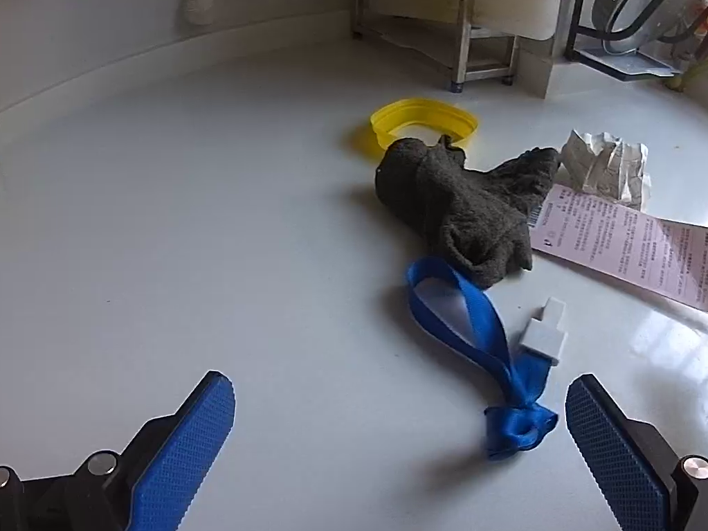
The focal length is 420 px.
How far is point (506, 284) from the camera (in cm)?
21.4
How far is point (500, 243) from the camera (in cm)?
20.3
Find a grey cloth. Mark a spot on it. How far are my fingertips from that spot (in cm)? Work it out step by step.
Where the fingertips would meet: pixel (400, 368), depth: about 13.1 cm
Grey cloth: pixel (471, 218), depth: about 20.5 cm
Forward = object depth - fingertip depth = 20.5 - 13.1 = 7.4 cm
Right of the fingertips: about 3.5 cm
Down from the fingertips: about -5.4 cm
Distance = sqrt(forward^2 + right^2 + down^2) = sqrt(7.4^2 + 3.5^2 + (-5.4)^2) = 9.8 cm
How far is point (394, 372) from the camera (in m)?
0.174
